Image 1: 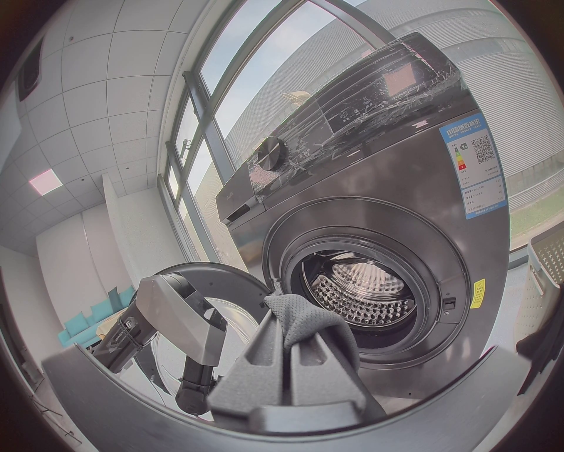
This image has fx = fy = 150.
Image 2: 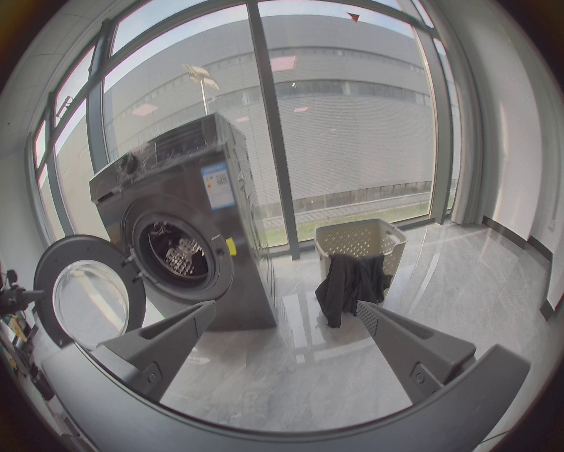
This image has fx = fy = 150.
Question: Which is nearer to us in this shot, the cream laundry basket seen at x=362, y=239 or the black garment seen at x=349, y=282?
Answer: The closer one is the black garment.

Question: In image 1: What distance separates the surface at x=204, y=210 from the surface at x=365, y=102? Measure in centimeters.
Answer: 252.3 cm or so.

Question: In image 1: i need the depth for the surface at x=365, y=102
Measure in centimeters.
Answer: Somewhere near 13.9 cm.

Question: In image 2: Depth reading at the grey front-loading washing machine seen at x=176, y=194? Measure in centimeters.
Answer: The camera is 36.6 cm from the grey front-loading washing machine seen at x=176, y=194.

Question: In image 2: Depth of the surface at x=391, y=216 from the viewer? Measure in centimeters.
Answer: About 121.6 cm from the camera.

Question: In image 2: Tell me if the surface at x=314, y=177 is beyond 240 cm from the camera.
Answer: No

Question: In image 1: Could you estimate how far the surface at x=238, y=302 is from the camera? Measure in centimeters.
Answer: Looks like 35.6 cm.

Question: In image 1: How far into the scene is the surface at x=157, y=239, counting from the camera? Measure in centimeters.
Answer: About 297.6 cm.

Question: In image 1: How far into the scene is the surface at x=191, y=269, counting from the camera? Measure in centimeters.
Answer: The camera is 32.9 cm from the surface at x=191, y=269.

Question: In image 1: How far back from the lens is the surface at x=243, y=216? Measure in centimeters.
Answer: About 38.2 cm.

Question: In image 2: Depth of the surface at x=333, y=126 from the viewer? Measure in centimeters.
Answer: Roughly 88.3 cm from the viewpoint.

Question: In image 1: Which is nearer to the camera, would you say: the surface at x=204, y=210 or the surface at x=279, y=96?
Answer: The surface at x=279, y=96 is nearer the lens.

